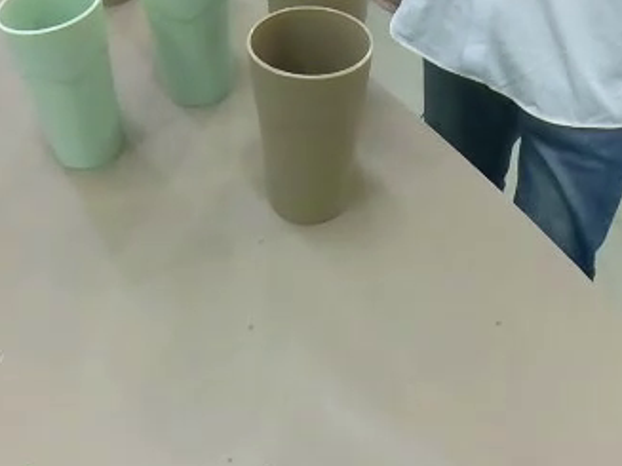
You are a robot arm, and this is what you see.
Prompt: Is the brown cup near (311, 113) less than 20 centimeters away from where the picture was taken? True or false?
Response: False.

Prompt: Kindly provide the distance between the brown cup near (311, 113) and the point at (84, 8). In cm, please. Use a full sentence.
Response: Measured point to point, the brown cup near (311, 113) and the point at (84, 8) are 23.2 centimeters apart.

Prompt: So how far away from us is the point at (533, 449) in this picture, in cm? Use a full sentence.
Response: The distance between the lens and the point at (533, 449) is 44.3 centimeters.

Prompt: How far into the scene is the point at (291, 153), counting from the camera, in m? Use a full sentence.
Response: In camera coordinates, the point at (291, 153) has a depth of 0.500 meters.

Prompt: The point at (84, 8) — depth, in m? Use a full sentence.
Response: The point at (84, 8) lies at roughly 0.536 meters from the camera.

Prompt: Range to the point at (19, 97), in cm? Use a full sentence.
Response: The point at (19, 97) lies at roughly 67.3 centimeters from the camera.

